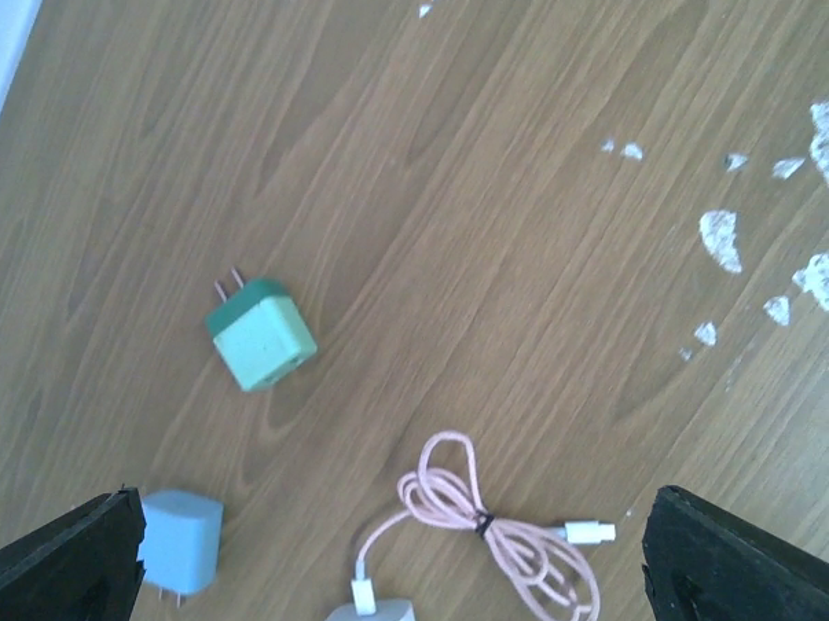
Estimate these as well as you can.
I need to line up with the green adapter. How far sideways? left 0.062 meters
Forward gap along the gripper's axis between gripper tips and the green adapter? 0.167 meters
